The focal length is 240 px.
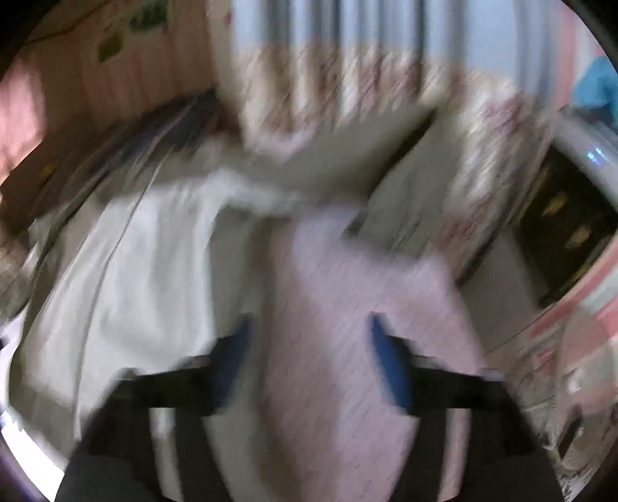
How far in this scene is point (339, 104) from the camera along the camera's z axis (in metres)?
0.520

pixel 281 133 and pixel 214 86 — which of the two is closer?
pixel 281 133

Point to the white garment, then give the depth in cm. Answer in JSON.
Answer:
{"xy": [146, 270], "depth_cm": 25.8}

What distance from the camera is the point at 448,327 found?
8.31 inches

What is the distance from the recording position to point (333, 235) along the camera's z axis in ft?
0.991

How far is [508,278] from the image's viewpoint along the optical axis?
66.2cm

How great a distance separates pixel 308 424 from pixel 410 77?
67.4cm

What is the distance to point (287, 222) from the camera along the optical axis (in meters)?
0.320

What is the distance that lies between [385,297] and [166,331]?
0.239 meters

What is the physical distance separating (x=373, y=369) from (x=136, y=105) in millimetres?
3876

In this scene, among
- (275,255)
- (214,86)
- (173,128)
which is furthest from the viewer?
(214,86)

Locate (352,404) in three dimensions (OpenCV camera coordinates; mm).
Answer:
(36, 130, 172)

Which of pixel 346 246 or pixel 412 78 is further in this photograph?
pixel 412 78

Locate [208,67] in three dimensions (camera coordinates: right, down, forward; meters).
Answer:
(-1.305, -2.373, 2.145)

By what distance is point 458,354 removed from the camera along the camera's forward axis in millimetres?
190

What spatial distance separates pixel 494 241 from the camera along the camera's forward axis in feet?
2.426

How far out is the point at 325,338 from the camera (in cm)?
21.5

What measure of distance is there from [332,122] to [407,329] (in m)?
0.538
